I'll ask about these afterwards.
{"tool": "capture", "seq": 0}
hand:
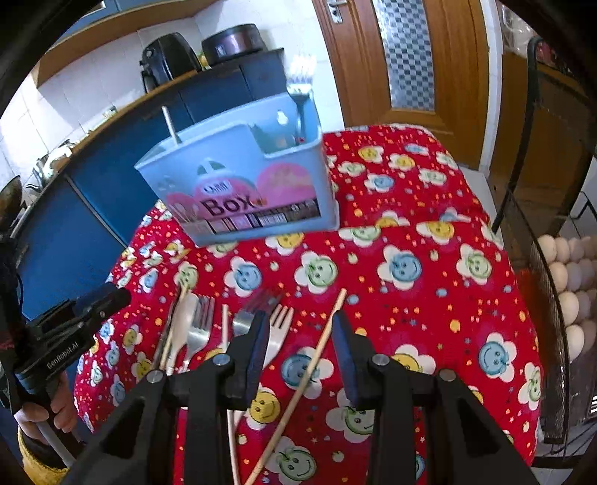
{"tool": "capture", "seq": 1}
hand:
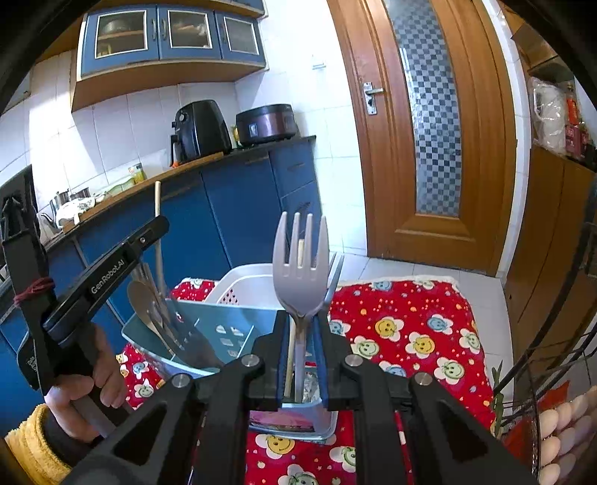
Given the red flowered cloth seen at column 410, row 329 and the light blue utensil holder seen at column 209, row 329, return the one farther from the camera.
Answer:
red flowered cloth
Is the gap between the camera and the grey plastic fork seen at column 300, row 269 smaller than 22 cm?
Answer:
yes
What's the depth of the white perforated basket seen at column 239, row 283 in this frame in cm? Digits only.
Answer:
33.2
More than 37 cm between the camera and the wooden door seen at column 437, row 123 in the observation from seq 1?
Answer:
yes
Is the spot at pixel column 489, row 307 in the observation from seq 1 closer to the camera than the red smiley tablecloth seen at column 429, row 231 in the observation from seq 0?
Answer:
no
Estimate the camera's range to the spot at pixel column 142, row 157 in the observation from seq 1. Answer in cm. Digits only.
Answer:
86.4
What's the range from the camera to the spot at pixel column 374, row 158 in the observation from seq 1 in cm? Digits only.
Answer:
108.1
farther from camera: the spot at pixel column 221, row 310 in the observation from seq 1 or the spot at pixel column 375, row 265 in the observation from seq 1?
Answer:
spot at pixel column 375, row 265 in the observation from seq 1
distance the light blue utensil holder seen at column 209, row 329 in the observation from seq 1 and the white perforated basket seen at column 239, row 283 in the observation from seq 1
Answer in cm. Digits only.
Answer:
13.4
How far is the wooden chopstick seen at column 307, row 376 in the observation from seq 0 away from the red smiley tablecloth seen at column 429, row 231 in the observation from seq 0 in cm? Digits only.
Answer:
16.5
